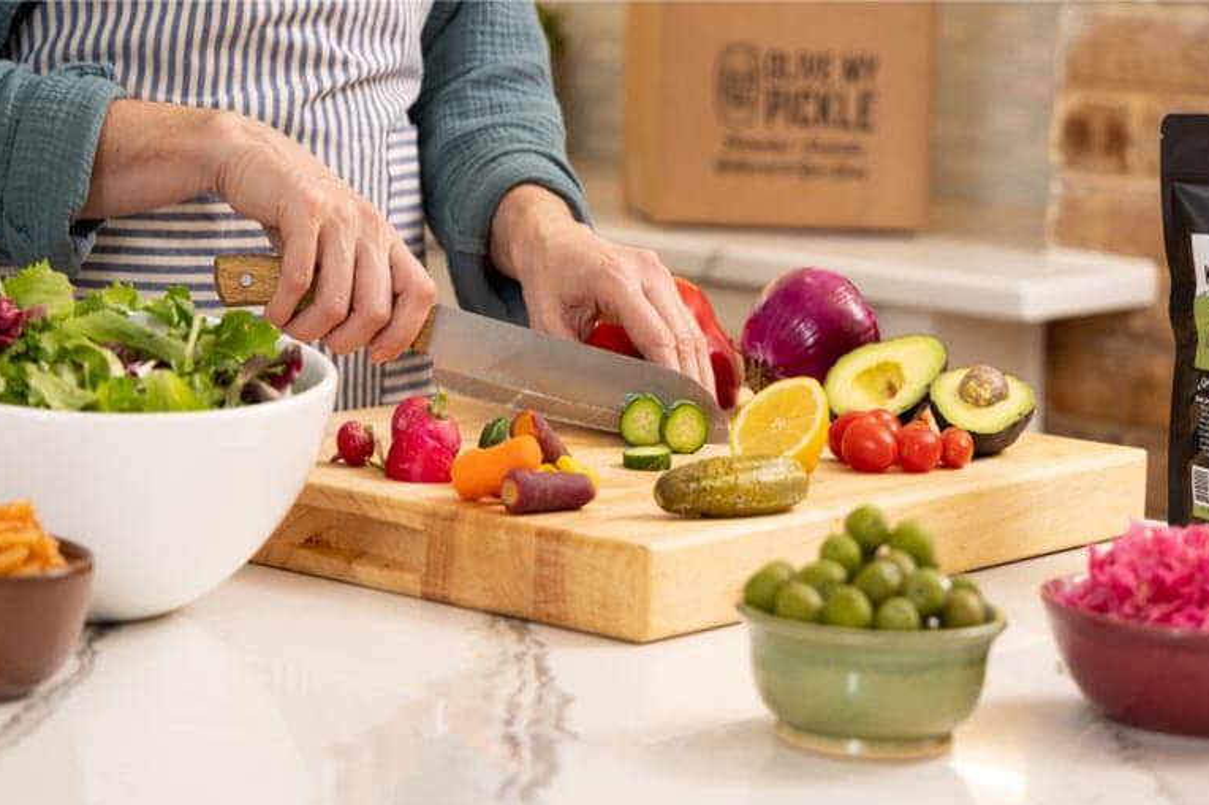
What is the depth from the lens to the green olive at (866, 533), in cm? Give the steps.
Edge pixels: (853, 509), (883, 545)
True span across the line of sight ≈ 2.2 cm
Span in the image = √((883 − 853)² + (545 − 509)²) = 47 px
Focal length ≈ 3530 px
Distance from the camera = focal length × true span ÷ span in the image = 3530 × 2.2 ÷ 47 = 165.2 cm
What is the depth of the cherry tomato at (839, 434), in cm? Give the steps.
Edge pixels: (863, 411), (838, 459)
True span across the line of sight ≈ 3.3 cm
Span in the image = √((863 − 838)² + (459 − 411)²) = 54 px
Distance from the camera = focal length × true span ÷ span in the image = 3530 × 3.3 ÷ 54 = 215.7 cm
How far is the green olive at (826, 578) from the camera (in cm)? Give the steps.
Edge pixels: (798, 576), (849, 576)
True span across the line of sight ≈ 2.4 cm
Span in the image = 849 − 798 = 51 px
Distance from the camera = focal length × true span ÷ span in the image = 3530 × 2.4 ÷ 51 = 166.1 cm
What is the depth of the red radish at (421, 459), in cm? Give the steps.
Edge pixels: (386, 456), (456, 455)
True span across the line of sight ≈ 4.0 cm
Span in the image = √((456 − 386)² + (456 − 455)²) = 70 px
Distance from the camera = focal length × true span ÷ span in the image = 3530 × 4.0 ÷ 70 = 201.7 cm
